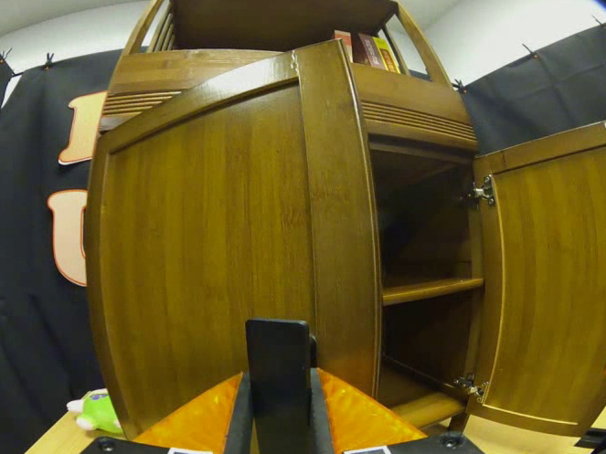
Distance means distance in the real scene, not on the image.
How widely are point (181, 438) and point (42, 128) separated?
1157 millimetres

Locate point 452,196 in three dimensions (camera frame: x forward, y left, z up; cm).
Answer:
(47.1, -26.8, 6.3)

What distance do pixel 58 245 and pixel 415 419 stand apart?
3.523ft

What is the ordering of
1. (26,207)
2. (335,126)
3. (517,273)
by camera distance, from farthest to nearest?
(26,207) → (517,273) → (335,126)

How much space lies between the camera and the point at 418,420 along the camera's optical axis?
39.2 centimetres

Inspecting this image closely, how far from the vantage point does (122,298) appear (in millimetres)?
192

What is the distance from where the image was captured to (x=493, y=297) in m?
0.37

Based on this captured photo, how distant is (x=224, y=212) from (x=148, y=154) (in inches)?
3.62

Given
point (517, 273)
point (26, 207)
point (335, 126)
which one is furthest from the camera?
point (26, 207)

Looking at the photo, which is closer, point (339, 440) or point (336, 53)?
point (339, 440)

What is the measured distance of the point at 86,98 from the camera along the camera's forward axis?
0.72m

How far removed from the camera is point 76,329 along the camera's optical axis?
2.211ft

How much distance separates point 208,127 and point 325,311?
14.1 cm

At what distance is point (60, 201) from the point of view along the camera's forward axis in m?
0.68

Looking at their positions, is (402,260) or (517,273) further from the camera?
(402,260)

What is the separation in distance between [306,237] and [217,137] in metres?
0.09

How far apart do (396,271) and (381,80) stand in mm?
446

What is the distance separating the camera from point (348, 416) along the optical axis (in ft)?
0.26

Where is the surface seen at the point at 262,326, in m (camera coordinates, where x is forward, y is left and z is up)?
(0.106, 0.015, -0.044)

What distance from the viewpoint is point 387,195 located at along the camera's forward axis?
26.10 inches

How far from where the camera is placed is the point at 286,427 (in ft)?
0.31

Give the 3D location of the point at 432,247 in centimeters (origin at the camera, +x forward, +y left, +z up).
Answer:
(52.9, -25.3, -4.1)
